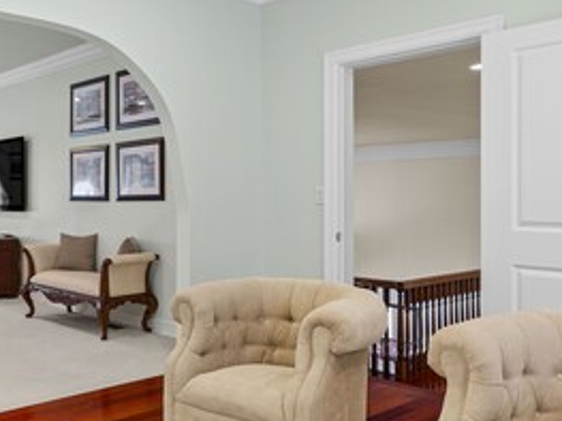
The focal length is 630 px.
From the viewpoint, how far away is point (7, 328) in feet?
17.9

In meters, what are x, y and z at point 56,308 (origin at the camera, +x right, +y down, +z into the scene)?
(-2.46, 1.08, 6.57)

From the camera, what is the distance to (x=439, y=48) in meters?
4.10

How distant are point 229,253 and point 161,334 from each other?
4.40 feet

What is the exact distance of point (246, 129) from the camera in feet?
15.8

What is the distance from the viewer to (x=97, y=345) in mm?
4950

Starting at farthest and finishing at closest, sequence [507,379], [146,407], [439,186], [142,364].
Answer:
1. [439,186]
2. [142,364]
3. [146,407]
4. [507,379]

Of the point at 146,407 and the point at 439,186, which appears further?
the point at 439,186

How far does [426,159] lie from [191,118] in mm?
8533

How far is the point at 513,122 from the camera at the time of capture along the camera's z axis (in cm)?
363

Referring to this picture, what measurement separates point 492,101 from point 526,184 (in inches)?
19.0

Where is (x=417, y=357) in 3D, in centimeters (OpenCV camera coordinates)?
(111, 127, 582)

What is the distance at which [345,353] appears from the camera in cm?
256

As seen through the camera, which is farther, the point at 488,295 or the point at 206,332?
the point at 488,295

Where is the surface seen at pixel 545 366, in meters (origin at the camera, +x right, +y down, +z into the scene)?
(0.84, 0.52, 2.34)

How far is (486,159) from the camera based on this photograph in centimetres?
377

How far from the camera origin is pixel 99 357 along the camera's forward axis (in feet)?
14.9

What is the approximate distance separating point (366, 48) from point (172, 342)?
273cm

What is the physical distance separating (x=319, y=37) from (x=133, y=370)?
2.66m

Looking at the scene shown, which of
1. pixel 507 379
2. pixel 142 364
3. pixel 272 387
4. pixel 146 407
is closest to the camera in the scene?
pixel 507 379

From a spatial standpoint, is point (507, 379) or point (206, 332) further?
point (206, 332)

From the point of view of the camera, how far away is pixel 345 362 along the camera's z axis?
2668mm

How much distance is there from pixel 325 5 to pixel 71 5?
178 centimetres
